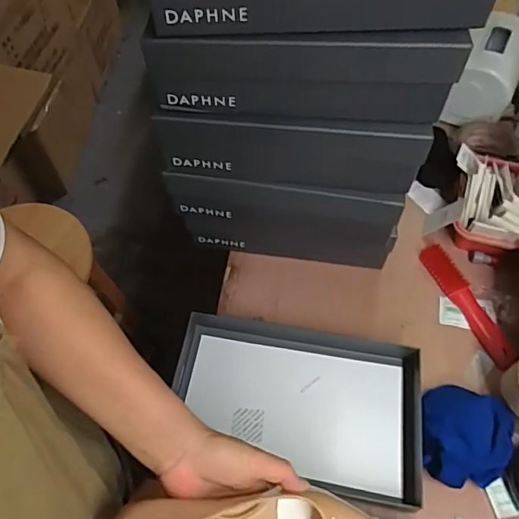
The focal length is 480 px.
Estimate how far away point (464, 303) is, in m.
0.674
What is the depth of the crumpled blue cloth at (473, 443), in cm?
57.1
